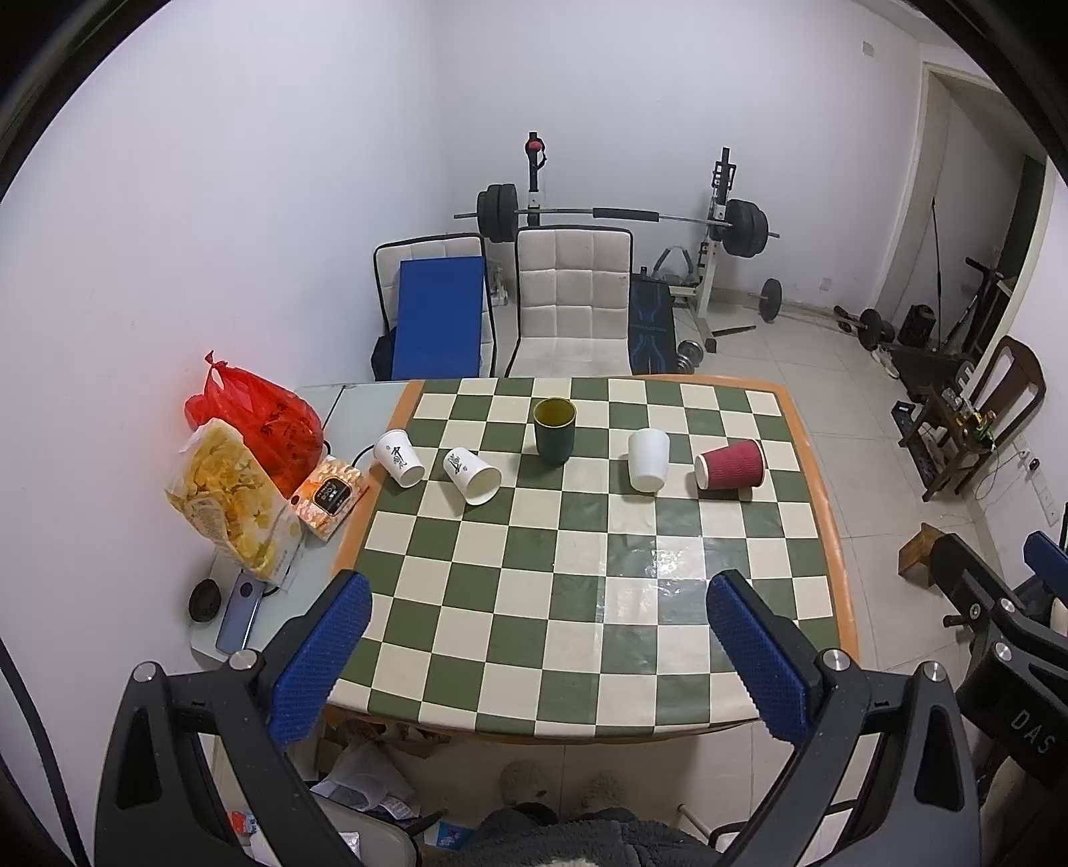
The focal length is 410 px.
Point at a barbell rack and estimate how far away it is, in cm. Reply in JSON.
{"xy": [620, 216], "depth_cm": 181.4}
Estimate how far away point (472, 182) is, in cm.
195.9
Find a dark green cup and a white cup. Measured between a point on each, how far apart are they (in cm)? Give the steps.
Dark green cup: at (554, 429), depth: about 66.6 cm
White cup: at (647, 460), depth: about 65.9 cm
Gap across the image: about 16.1 cm
Depth gap = 66.6 - 65.9 = 0.7 cm
Straight-line distance = sqrt(gap across the image^2 + depth gap^2) = sqrt(16.1^2 + 0.7^2) = 16.1 cm
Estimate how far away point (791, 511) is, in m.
0.645
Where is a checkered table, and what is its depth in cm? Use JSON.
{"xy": [588, 601], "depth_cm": 57.7}
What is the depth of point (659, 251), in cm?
223.3
